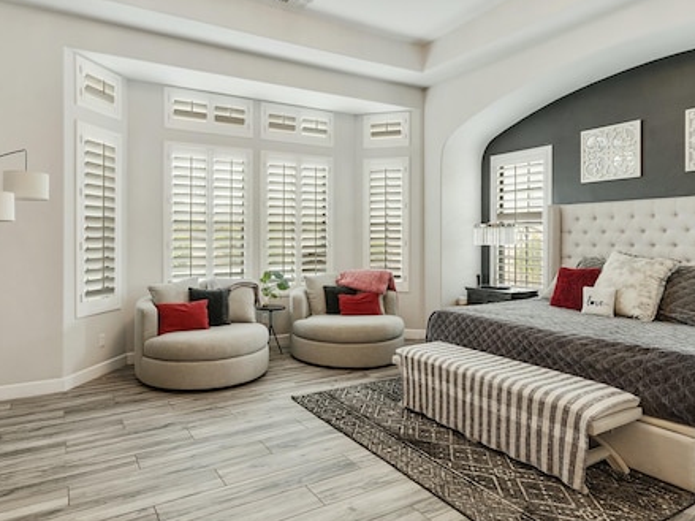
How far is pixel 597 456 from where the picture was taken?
271cm

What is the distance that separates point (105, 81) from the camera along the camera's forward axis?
4.27m

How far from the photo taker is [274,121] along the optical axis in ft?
18.4

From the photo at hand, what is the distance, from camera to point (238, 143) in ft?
17.6

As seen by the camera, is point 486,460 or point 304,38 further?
point 304,38

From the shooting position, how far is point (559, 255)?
543 cm

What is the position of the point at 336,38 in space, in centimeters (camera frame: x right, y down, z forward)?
(-13, -221, 487)

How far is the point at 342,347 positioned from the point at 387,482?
2.18 meters

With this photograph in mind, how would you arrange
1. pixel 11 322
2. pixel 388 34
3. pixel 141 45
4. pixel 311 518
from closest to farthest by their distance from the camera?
pixel 311 518 → pixel 11 322 → pixel 141 45 → pixel 388 34

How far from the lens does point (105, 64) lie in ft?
13.7

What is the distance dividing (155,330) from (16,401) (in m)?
1.19

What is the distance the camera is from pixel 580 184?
5.32m

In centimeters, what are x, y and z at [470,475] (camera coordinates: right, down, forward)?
(66, 118, 268)

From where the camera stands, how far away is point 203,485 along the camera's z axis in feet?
8.05

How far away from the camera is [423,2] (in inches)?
179

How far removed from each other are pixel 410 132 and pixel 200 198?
2723 mm

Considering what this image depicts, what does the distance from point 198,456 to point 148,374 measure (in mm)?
1443

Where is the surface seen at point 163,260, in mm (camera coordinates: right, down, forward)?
(-1958, 0, 4900)

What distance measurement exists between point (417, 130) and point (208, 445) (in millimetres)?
4538

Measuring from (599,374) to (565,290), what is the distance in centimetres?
155

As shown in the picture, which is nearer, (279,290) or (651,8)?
(651,8)

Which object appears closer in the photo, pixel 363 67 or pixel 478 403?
pixel 478 403

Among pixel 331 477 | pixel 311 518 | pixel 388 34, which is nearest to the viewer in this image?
pixel 311 518
